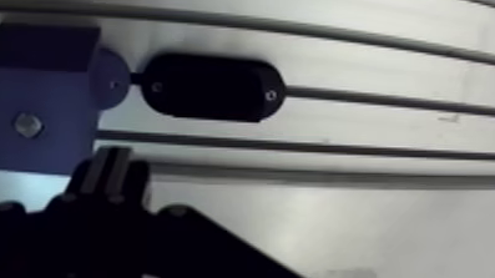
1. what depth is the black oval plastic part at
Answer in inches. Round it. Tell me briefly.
13 in, roughly.
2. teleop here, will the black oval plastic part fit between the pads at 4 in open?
Yep
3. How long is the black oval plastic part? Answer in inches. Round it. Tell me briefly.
Approximately 4 in.
